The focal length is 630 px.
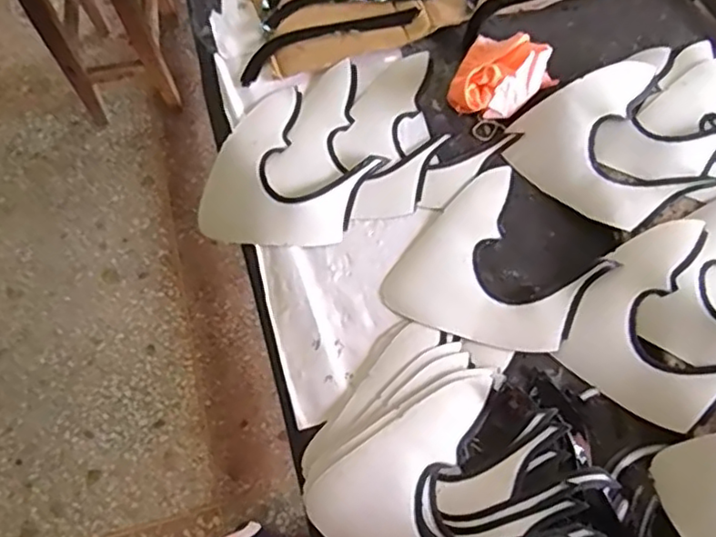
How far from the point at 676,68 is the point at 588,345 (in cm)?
36.5

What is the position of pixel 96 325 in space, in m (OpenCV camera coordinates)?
(-0.615, 0.136, 1.523)

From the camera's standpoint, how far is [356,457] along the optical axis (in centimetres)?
56.0

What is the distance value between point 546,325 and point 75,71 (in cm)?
138.3

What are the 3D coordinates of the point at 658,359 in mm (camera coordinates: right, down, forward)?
(282, 85, 581)

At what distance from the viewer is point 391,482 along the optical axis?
54.5 centimetres

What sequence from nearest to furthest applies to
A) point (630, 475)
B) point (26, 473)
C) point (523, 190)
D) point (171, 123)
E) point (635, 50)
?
point (630, 475) → point (523, 190) → point (635, 50) → point (26, 473) → point (171, 123)

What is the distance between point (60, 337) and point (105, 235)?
280mm

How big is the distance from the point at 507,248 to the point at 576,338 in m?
0.116

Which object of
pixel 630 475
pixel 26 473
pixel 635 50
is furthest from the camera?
pixel 26 473

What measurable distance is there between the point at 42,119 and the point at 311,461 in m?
1.561

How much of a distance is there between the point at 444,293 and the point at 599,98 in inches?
11.11

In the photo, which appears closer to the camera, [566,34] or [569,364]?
[569,364]

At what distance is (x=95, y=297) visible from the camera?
1.537m

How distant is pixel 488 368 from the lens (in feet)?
1.946

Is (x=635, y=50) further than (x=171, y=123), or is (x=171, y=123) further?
(x=171, y=123)

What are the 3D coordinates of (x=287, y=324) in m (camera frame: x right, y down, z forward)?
(-0.070, 0.057, 0.638)

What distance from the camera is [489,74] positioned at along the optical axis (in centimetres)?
69.4

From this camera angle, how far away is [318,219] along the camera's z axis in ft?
2.217

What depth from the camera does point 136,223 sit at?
1.642 metres

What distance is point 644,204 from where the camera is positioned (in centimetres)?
64.5

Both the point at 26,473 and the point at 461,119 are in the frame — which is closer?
the point at 461,119

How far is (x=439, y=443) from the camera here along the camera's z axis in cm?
56.4
